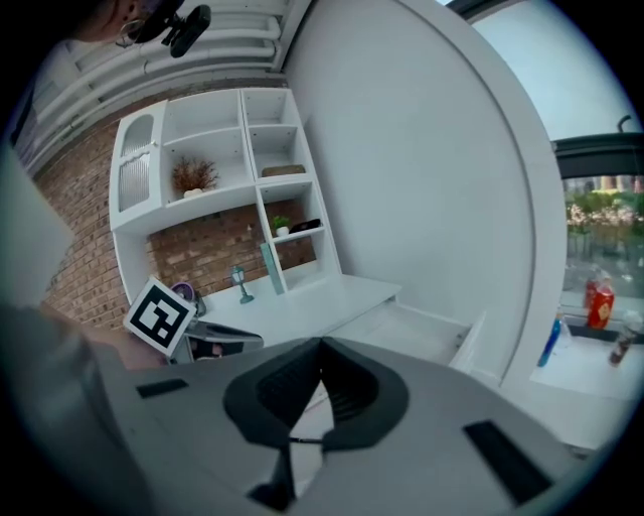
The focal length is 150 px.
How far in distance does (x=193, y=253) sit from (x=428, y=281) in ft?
3.850

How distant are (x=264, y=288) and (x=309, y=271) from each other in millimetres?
289

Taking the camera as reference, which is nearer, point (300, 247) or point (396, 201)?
point (396, 201)

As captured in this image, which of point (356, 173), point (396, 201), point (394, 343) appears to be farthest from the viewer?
point (356, 173)

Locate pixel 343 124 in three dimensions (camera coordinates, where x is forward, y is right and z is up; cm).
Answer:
(58.9, 10.3, 65.9)

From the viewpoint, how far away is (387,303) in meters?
0.470

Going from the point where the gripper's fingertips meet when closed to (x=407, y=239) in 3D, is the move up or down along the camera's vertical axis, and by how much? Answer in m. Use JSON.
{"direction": "up", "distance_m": 0.134}

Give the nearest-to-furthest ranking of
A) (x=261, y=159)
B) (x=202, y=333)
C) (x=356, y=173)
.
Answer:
(x=202, y=333), (x=356, y=173), (x=261, y=159)

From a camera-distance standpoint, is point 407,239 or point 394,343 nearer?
point 394,343

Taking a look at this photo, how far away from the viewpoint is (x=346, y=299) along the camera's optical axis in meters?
0.472

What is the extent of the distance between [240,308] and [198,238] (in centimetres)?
50.4

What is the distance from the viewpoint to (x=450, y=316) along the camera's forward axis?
45.6cm

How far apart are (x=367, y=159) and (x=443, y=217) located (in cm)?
38.8

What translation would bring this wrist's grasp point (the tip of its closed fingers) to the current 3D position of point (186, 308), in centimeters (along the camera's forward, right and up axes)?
(3.3, -15.3, -0.5)

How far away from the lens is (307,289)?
674 mm

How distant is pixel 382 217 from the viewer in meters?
0.611

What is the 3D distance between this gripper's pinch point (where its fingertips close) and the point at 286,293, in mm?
601

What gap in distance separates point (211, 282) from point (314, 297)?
0.654 m

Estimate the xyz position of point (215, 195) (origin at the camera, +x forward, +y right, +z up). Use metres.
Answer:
(0.534, -0.450, 0.275)

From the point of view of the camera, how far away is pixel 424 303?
1.797ft

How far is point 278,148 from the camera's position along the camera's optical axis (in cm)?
79.8

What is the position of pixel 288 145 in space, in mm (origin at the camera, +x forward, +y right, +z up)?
(793, -210, 705)

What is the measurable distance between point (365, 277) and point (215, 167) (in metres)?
1.052

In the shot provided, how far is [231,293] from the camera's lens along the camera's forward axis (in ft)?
2.449

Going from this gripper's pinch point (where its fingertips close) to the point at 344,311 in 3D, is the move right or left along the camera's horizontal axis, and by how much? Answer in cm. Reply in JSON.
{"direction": "right", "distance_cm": 6.8}

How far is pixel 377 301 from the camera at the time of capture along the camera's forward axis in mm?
414

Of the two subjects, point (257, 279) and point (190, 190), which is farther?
point (257, 279)
